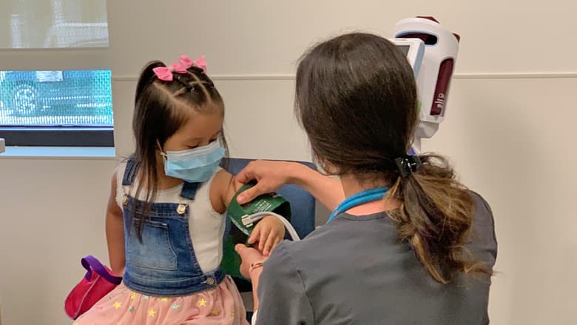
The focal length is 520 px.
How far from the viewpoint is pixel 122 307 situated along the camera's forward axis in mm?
1289

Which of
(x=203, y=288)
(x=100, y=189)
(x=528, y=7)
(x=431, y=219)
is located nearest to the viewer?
(x=431, y=219)

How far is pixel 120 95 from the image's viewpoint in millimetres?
1895

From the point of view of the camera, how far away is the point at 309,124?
0.80 metres

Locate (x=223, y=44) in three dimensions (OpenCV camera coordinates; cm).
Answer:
(-23, -41, 182)

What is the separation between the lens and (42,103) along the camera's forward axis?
2.21 m

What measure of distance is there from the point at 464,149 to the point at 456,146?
0.03 m

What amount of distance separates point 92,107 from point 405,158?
172 cm

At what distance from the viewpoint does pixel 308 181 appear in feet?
4.50

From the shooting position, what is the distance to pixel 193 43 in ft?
6.03

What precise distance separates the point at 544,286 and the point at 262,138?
114 centimetres

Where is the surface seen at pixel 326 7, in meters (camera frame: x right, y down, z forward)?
(0.13, -0.52, 1.76)

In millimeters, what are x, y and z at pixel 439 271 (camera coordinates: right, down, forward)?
(225, 162, 780)

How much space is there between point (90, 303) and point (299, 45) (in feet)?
3.42

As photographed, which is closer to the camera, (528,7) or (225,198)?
(225,198)

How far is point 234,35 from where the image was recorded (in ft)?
5.94

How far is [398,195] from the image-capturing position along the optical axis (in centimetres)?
80

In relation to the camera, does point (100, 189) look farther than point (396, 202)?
Yes

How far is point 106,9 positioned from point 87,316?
1133 mm

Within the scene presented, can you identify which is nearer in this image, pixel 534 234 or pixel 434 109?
pixel 434 109

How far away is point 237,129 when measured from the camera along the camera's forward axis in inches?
73.8

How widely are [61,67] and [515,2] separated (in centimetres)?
160

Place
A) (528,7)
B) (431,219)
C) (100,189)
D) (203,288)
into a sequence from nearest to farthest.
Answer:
(431,219), (203,288), (528,7), (100,189)
